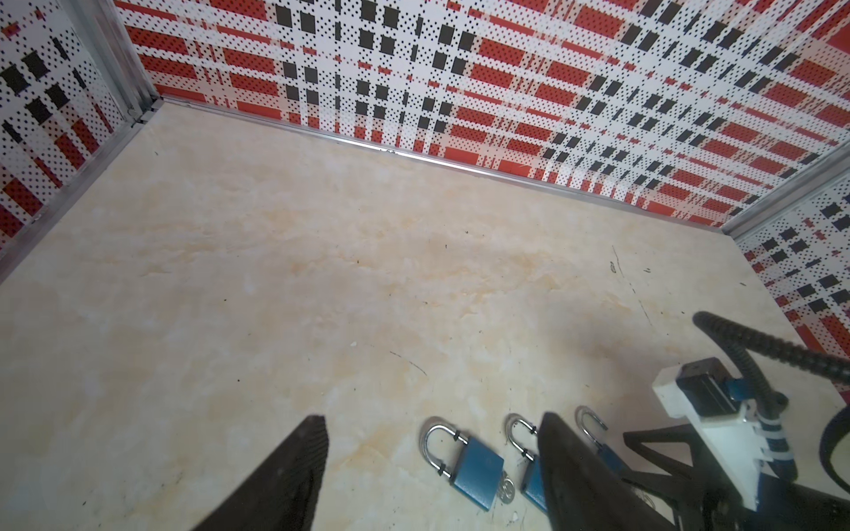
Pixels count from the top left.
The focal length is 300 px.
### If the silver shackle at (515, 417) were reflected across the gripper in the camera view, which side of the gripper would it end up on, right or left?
Left.

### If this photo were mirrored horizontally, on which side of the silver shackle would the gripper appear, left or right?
Right.

